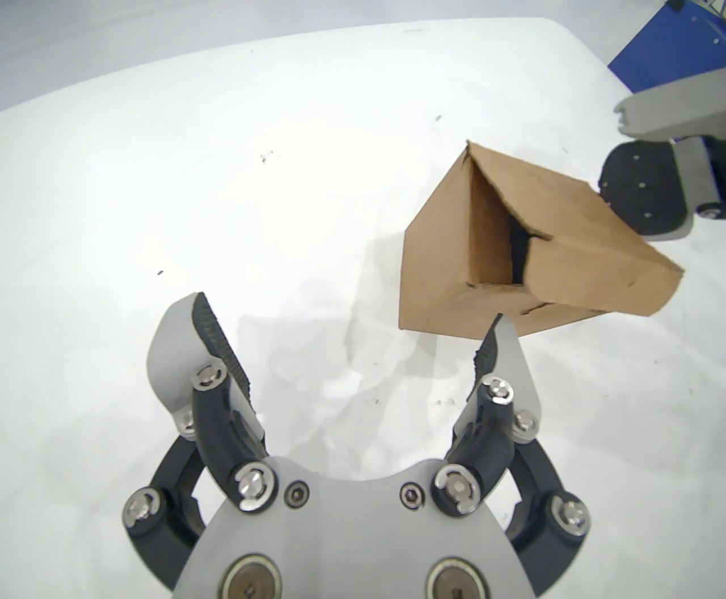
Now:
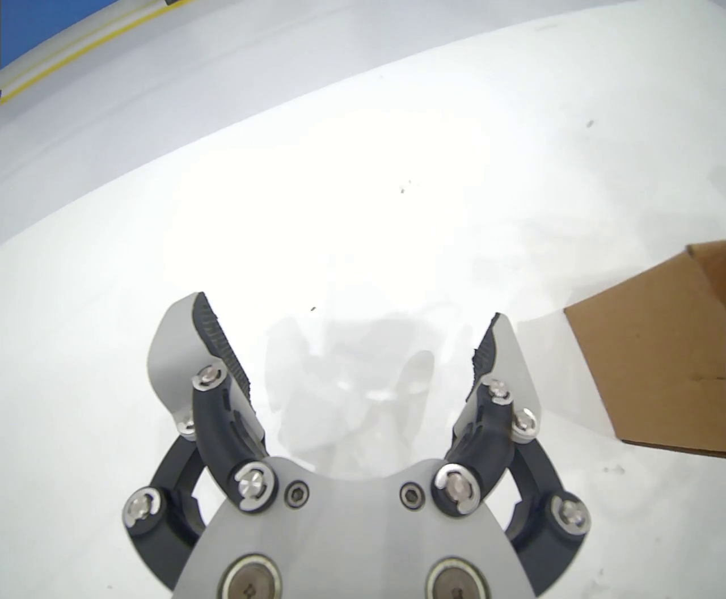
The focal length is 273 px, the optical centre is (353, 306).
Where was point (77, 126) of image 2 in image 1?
out of view
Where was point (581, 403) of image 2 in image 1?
[417, 347]
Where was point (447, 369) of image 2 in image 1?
[300, 325]
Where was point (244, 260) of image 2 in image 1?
[81, 221]
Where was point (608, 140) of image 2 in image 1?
[452, 132]
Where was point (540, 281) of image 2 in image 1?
[386, 246]
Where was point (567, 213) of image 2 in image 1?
[412, 191]
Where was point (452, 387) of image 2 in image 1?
[303, 341]
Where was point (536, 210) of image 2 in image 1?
[386, 187]
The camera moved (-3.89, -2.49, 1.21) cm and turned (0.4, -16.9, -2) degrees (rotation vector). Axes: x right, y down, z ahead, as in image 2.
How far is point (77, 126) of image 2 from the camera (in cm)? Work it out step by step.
Same point in image 1: out of view, so can't triangulate
Depth ≈ 124.1 cm
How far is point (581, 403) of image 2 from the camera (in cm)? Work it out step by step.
Same point in image 1: (417, 347)
Lens distortion: too large to triangulate
Depth ≈ 15.1 cm
